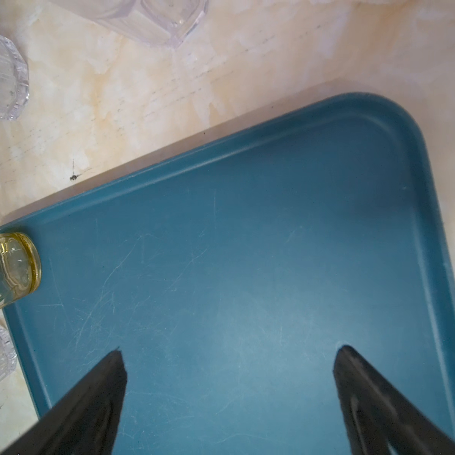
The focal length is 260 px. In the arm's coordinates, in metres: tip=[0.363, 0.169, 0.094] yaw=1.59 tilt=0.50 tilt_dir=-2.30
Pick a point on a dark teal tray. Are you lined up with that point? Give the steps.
Dark teal tray: pixel (264, 251)
Spot straight below the gripper: (278, 286)
Gap right in the picture ~ -0.010 m
Gap up in the picture ~ 0.021 m
Picture right, in the arm's axes = (cos(yaw), sin(yaw)) = (cos(1.59), sin(1.59)) = (-0.019, 1.000)
Picture up, in the arm's axes = (-sin(yaw), cos(yaw)) = (-1.000, -0.019)
Move = gap right * picture right + gap up * picture up = -0.010 * (-0.019, 1.000) + 0.021 * (-1.000, -0.019) = (-0.021, -0.010) m
New position = tip + move = (0.363, 0.169) + (-0.021, -0.010) = (0.342, 0.159) m
Length of the move = sqrt((-0.021)**2 + (-0.010)**2) = 0.023 m
Lined up (within 0.02 m)? 0.023 >= 0.02, so no
